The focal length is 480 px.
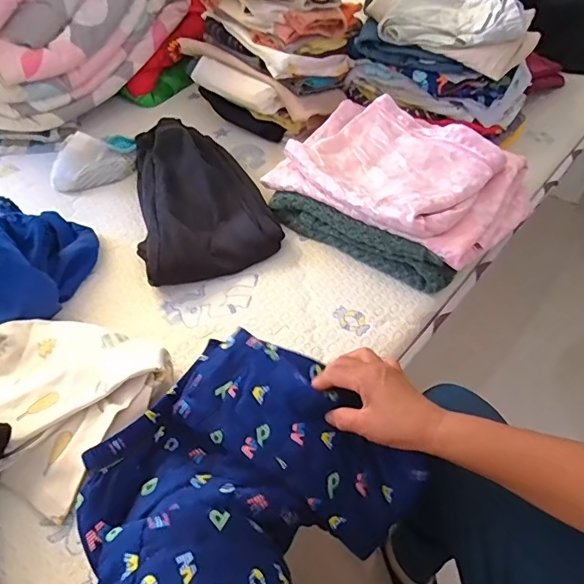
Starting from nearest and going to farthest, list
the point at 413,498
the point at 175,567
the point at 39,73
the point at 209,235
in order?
the point at 175,567, the point at 413,498, the point at 209,235, the point at 39,73

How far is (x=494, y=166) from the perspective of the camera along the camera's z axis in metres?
0.644

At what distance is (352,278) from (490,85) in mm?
388

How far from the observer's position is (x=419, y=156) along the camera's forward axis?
673mm

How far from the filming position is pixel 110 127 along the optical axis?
100.0 cm

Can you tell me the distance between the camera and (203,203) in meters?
0.709

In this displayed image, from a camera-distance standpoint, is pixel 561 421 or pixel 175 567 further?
pixel 561 421

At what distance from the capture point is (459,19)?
2.542 ft

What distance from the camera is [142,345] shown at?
0.533 meters

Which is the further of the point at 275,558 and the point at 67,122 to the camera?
the point at 67,122

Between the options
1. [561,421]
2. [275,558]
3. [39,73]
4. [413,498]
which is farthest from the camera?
[561,421]

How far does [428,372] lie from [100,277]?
1.297 metres

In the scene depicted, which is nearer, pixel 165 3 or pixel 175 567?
pixel 175 567

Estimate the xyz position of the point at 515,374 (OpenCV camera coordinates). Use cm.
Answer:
(73.3, 27.0, 153.3)

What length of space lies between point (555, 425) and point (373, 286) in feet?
3.928

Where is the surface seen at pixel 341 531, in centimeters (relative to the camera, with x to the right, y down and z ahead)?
(5.0, 24.0, 47.1)

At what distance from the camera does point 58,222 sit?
704 mm

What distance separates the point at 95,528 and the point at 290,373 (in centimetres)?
22.1

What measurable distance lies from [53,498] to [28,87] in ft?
2.355

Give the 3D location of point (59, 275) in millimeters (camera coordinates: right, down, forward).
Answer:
(-312, -21, 649)

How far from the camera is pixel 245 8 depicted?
800 millimetres

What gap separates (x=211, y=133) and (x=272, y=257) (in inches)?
14.61

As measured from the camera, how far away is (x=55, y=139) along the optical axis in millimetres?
950
